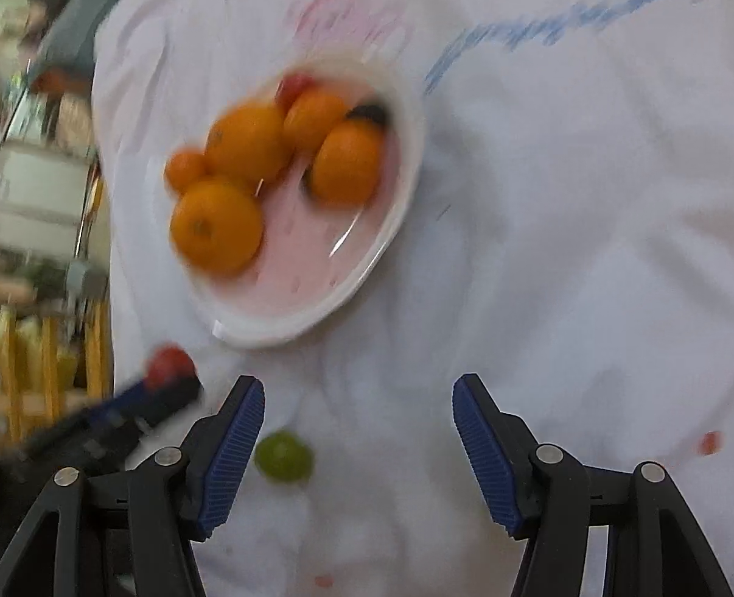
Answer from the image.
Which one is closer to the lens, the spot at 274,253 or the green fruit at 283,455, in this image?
The green fruit at 283,455.

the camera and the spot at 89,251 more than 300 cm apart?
No.

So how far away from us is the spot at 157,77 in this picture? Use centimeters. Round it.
36 cm.

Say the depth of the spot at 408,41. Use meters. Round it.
0.19 m.

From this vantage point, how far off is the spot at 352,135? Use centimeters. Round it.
17 cm.

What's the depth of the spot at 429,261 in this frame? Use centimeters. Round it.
18 cm.

